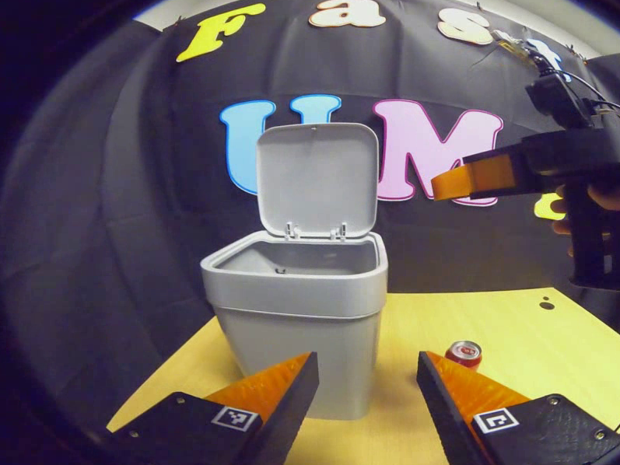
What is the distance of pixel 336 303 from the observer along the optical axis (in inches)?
8.29

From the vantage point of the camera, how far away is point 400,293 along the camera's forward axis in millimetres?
709

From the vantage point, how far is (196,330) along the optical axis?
35.53 inches

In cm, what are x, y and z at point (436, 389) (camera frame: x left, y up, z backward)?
(-5.7, -8.7, -8.6)

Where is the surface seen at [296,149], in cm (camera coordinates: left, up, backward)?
(2.6, 14.8, -37.5)

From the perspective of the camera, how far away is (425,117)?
0.53m

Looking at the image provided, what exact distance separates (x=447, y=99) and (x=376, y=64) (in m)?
0.22

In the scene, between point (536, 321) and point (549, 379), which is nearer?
point (549, 379)

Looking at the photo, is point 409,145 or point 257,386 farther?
point 409,145

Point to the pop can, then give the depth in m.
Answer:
(464,353), 0.288 m

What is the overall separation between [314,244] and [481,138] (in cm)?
54.3

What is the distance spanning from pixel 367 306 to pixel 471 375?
0.13 m

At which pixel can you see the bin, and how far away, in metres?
(299, 307), 0.218 metres

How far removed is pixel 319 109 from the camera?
22.76 inches

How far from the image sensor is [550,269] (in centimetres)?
54.9

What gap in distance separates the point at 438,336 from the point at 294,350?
41.9cm

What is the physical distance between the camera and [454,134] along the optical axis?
51.9 cm

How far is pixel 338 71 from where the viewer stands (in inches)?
21.14

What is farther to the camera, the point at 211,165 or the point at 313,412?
the point at 211,165
